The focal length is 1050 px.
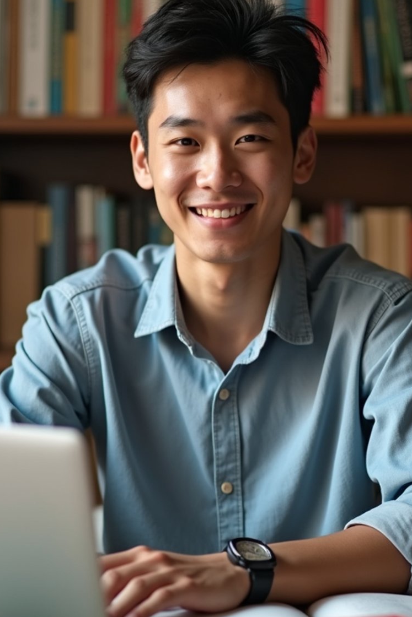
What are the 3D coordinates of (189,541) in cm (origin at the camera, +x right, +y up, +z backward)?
(-2, -33, -149)

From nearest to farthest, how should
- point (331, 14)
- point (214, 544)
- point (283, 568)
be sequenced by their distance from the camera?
point (283, 568) < point (214, 544) < point (331, 14)

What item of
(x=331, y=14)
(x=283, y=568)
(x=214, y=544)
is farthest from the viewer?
(x=331, y=14)

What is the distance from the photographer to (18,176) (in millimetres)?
2506

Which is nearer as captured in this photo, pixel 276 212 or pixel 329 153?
pixel 276 212

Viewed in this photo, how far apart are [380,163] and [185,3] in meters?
1.01

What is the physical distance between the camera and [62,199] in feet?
7.65

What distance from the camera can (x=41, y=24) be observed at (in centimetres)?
225

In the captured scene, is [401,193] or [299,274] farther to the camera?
[401,193]

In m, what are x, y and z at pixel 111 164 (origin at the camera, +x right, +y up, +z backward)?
(-0.22, 0.34, -2.50)

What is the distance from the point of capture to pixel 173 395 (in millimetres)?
1527

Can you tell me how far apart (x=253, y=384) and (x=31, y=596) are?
76 centimetres

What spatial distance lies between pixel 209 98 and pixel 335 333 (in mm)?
374

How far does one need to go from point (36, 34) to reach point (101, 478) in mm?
1095

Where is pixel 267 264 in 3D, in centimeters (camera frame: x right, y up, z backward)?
(9, 7, -160)

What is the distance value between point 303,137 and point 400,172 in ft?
2.85

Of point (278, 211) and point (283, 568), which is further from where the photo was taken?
point (278, 211)

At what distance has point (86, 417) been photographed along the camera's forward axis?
1538 millimetres

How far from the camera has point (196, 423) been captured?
59.2 inches

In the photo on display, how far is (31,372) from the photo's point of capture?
4.83 feet

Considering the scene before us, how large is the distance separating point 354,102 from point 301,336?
870 millimetres

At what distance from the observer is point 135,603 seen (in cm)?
94

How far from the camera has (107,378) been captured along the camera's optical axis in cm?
149
